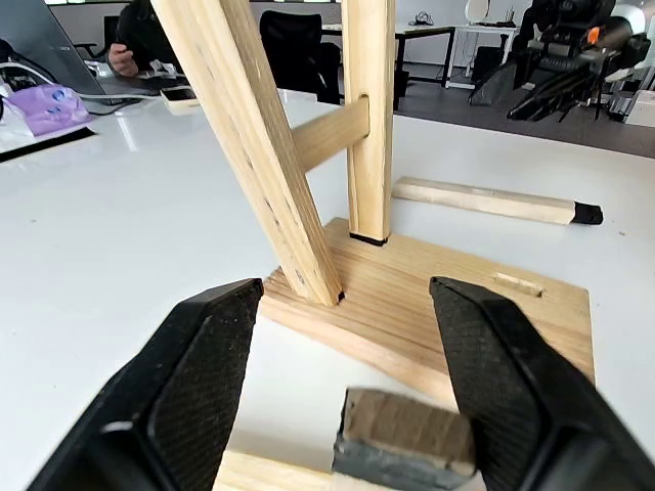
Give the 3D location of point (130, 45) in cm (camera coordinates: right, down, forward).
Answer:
(-68.8, -73.4, 102.9)

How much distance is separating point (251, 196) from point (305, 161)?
39 mm

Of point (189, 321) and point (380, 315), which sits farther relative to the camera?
point (380, 315)

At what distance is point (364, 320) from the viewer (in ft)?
0.74

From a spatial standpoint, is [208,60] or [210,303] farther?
[208,60]

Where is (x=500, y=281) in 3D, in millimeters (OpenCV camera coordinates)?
(138, 13, 263)

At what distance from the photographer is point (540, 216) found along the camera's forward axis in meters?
0.36

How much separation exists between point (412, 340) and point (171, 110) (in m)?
0.80

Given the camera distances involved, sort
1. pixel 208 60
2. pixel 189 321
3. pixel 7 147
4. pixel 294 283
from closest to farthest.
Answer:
pixel 189 321, pixel 208 60, pixel 294 283, pixel 7 147

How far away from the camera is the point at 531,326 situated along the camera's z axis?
64 mm

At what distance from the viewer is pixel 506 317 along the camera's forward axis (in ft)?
0.22

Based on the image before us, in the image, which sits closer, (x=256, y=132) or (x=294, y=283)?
(x=256, y=132)

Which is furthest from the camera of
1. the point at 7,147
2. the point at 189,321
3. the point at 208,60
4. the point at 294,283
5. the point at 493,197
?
the point at 7,147

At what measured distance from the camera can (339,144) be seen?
214 millimetres

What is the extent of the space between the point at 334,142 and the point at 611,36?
252 millimetres

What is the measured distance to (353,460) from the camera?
0.240 feet

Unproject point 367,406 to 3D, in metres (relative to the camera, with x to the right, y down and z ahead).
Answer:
(0.008, 0.034, 0.076)

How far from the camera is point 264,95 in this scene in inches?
5.33

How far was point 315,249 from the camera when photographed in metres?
0.19

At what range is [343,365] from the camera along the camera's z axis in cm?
22.1

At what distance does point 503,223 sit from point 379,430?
366mm

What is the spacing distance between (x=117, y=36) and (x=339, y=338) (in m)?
1.37

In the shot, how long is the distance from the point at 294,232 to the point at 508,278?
19.1 centimetres
